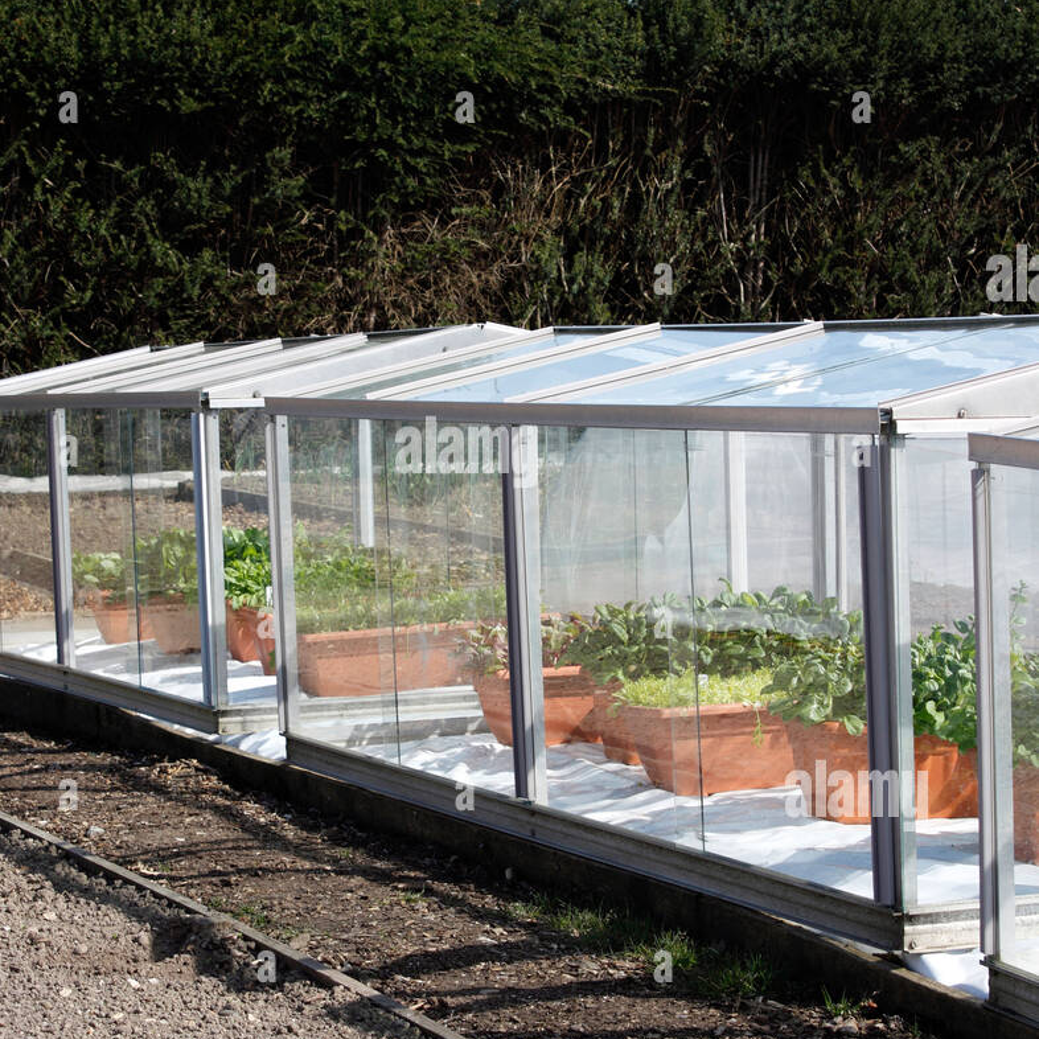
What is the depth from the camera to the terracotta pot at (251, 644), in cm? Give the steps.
Edges: (264, 608), (264, 674)
Actual size parallel to the image plane: about 36.5 cm
Size in pixels = 674 - 608 = 66 px
Focal length: about 1700 px
Distance from the camera = focal length * actual size / size in pixels = 1700 * 36.5 / 66 = 940.2 cm
